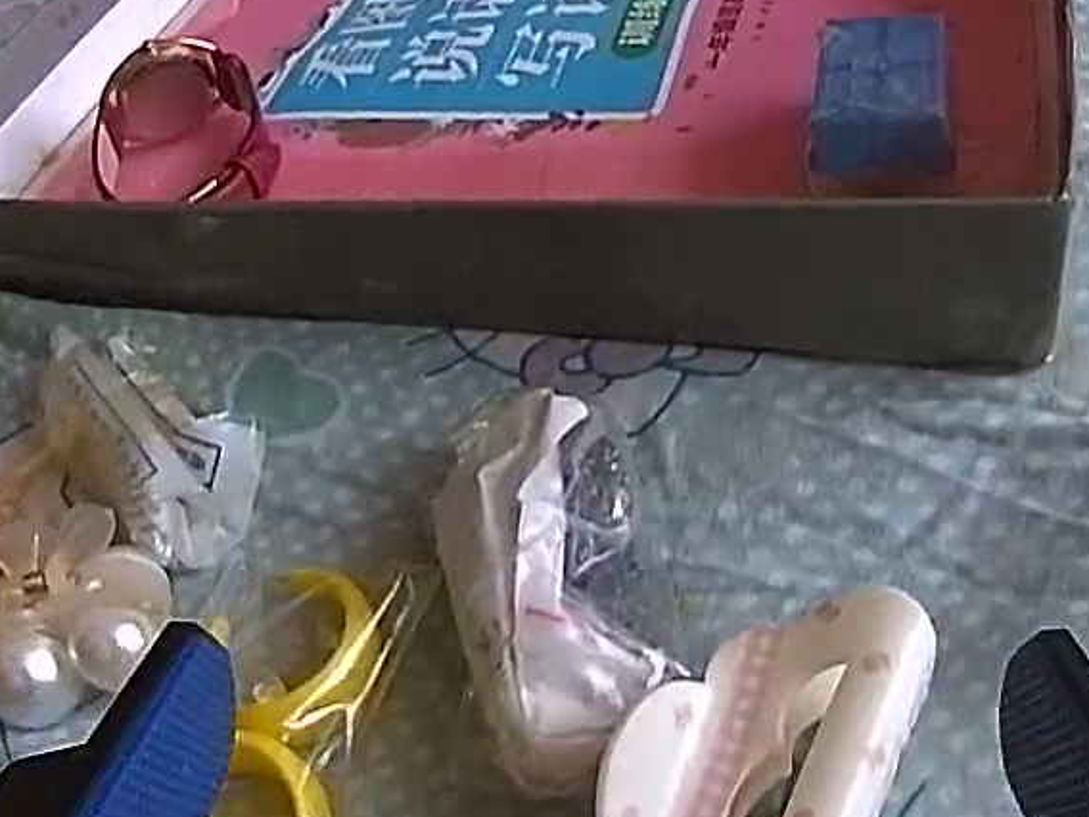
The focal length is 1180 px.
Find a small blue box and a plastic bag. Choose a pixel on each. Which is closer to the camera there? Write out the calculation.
Small blue box: at (877, 106), depth: about 23.8 cm
Plastic bag: at (556, 591), depth: about 19.1 cm
Comparison: 19.1 < 23.8
Closer to the camera: plastic bag
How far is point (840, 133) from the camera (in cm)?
23.9
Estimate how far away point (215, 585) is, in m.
0.23
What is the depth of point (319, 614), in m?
0.22
